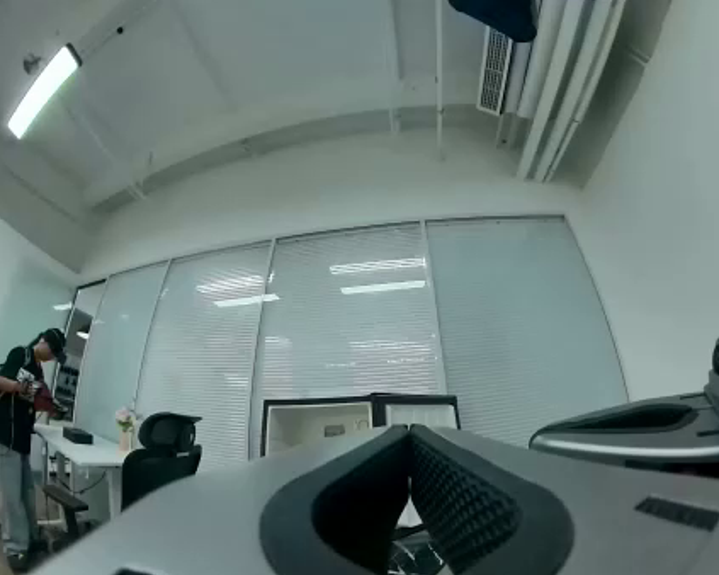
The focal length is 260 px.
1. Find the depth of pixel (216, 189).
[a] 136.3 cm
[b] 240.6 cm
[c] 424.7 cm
b
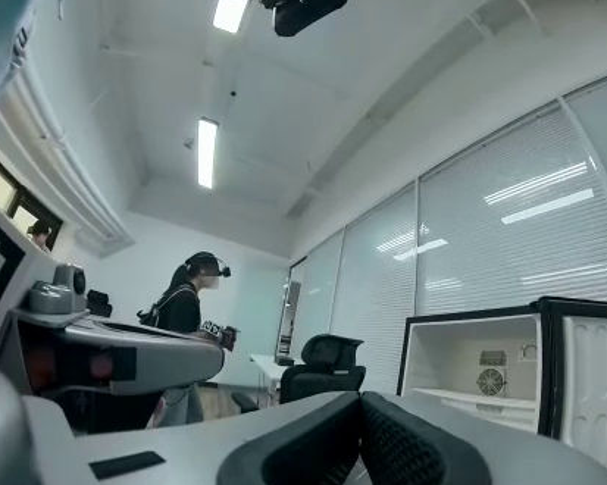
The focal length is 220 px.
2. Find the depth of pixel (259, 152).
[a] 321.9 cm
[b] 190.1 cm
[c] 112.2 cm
a
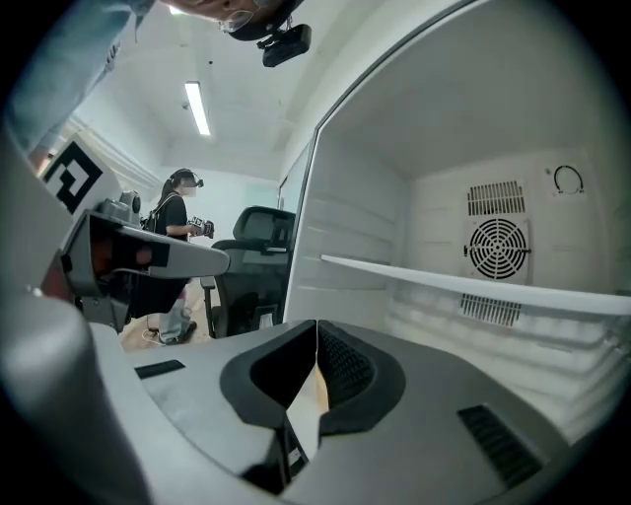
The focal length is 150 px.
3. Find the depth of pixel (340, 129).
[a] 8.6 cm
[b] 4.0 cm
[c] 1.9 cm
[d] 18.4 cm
d
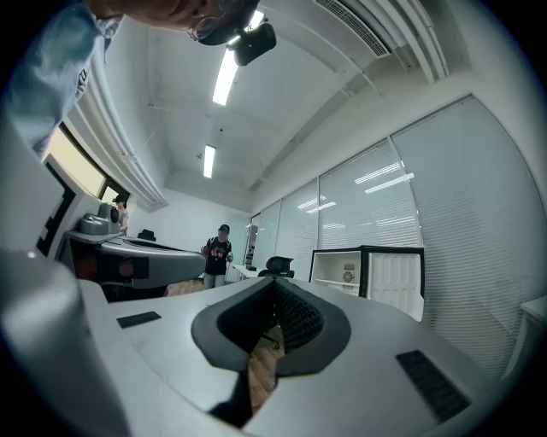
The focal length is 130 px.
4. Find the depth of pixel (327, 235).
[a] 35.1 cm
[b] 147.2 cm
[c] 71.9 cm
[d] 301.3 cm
b
